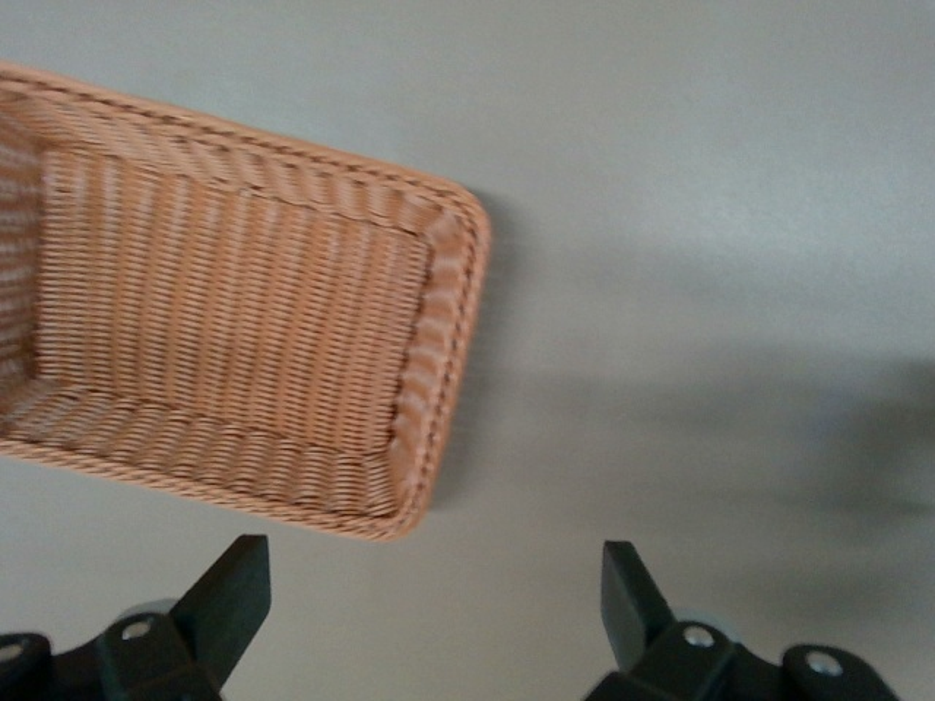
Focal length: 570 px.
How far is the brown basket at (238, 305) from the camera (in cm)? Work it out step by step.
Physical size ≈ 24.7 cm
Opposite edges: (165, 489), (252, 128)
Apparent size = √((252 - 165)² + (489 - 128)²) = 371 px
Depth = focal length · physical size / apparent size = 570 · 24.7 / 371 = 37.9 cm
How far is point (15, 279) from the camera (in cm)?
39.5
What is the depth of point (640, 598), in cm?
11.9
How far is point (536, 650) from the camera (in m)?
0.484
